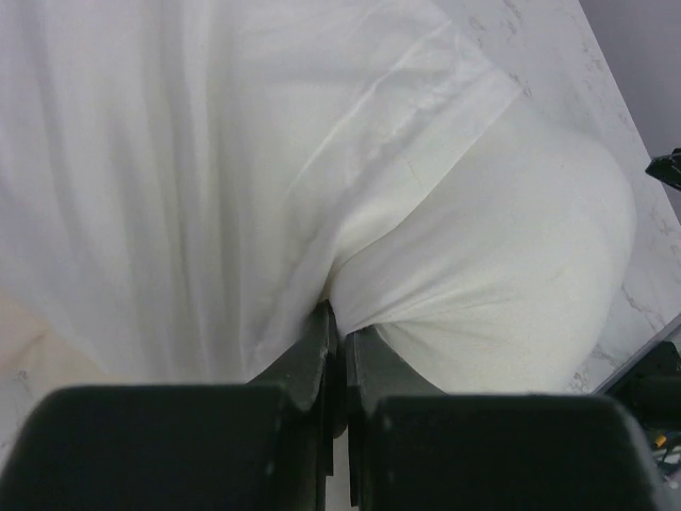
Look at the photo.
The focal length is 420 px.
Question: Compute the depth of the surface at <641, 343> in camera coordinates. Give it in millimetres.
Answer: 548 mm

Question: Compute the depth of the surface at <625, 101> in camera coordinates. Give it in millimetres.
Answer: 667 mm

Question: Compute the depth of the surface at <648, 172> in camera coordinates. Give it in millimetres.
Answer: 311 mm

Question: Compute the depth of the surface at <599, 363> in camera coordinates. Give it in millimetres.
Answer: 509 mm

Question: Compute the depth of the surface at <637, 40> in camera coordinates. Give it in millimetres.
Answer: 632 mm

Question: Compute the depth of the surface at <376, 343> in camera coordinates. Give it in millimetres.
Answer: 100 mm

